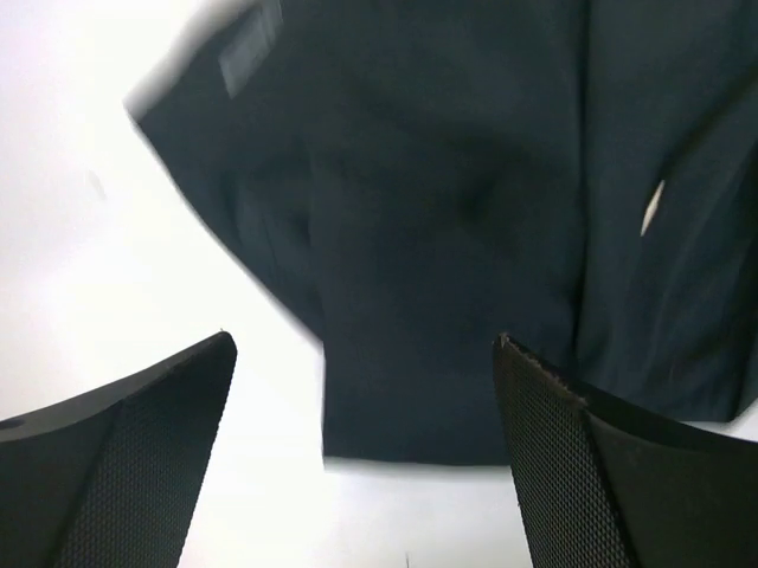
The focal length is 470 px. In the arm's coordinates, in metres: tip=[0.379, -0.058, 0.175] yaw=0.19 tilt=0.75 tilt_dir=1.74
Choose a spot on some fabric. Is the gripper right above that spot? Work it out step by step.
Fabric: pixel (435, 174)
Where the gripper would land: (366, 284)
Error right in the image ≈ 0.041 m
Error up in the image ≈ 0.069 m
Image right, in the arm's axes = (cos(yaw), sin(yaw)) = (cos(0.19), sin(0.19)) = (0.982, 0.189)
Image up, in the arm's axes = (-sin(yaw), cos(yaw)) = (-0.189, 0.982)
Move = error right · image right + error up · image up = 0.041 · (0.982, 0.189) + 0.069 · (-0.189, 0.982) = (0.027, 0.076) m
Target = tip + move = (0.379, -0.058) + (0.027, 0.076) = (0.406, 0.018) m
Distance to move = √(0.027² + 0.076²) = 0.081 m
Lined up (within 0.02 m)? 0.081 ≥ 0.02, so no
